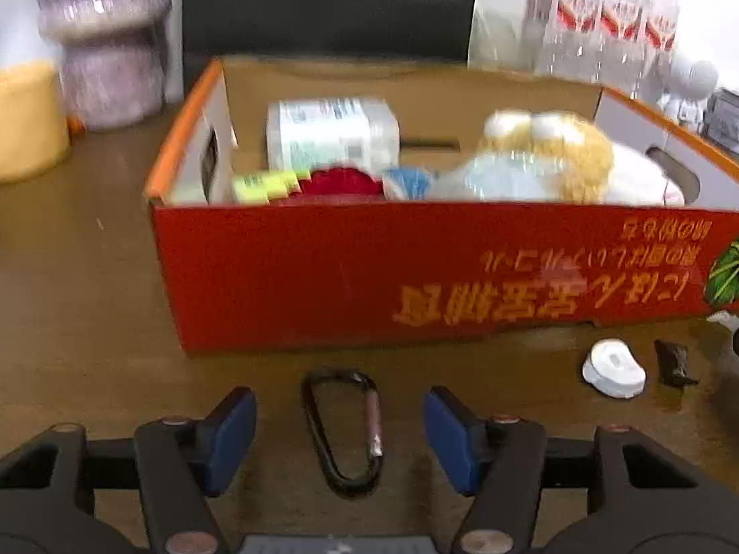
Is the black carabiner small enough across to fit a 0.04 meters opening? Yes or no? Yes.
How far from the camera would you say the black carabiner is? 0.155 meters.
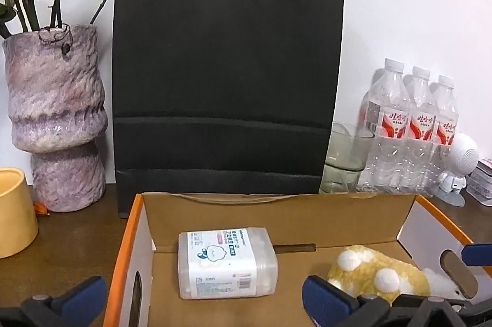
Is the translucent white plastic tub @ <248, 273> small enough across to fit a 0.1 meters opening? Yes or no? Yes.
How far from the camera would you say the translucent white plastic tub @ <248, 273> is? 0.245 meters.
